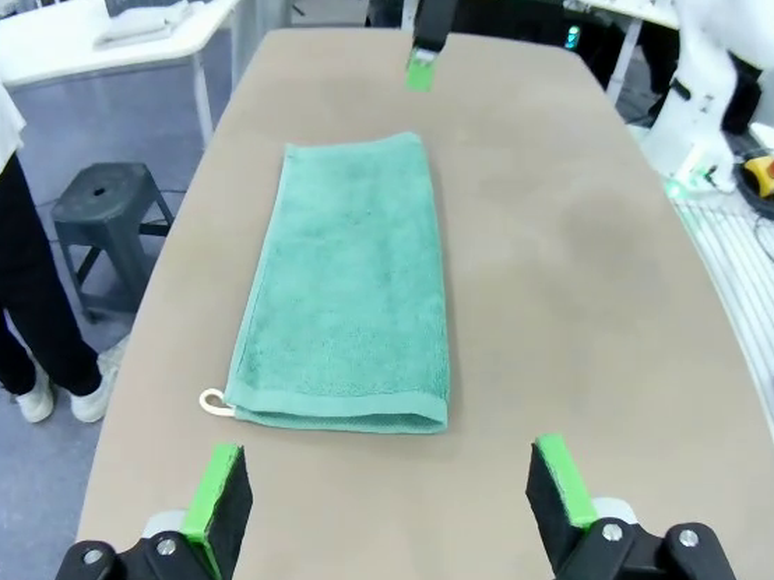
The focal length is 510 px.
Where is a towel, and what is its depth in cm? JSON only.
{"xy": [349, 298], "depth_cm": 44.9}
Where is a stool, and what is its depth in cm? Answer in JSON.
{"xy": [112, 207], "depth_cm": 120.2}
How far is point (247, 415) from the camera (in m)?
0.372
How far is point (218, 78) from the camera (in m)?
2.411
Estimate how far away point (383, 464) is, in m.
0.358
